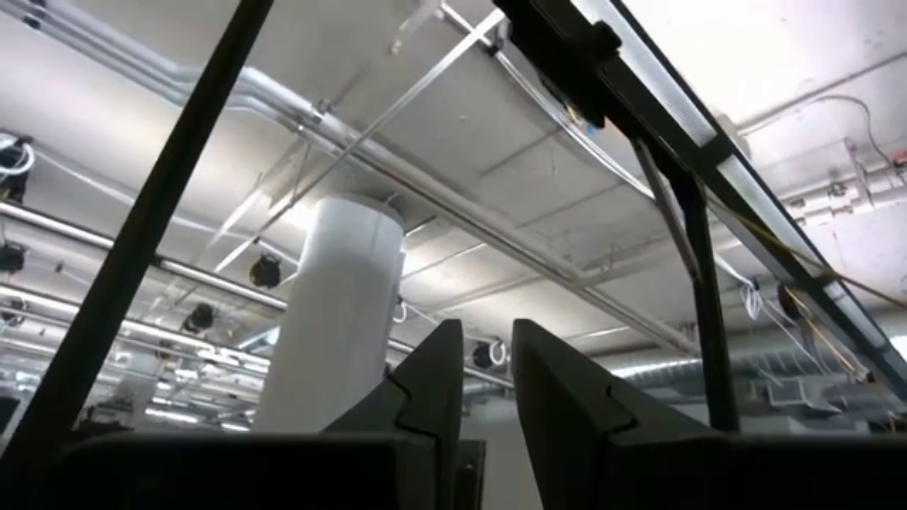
Could you tell me the side and height adjustment to line the gripper up with the black frame rail at (x=51, y=415)? Use m. Return JSON. Positive means left and up.
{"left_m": 0.194, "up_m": -0.086}
Along the gripper's pointing direction, how far is the fingertip plane from the black frame rail at (x=51, y=415)? Use m. Return JSON.
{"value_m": 0.074}
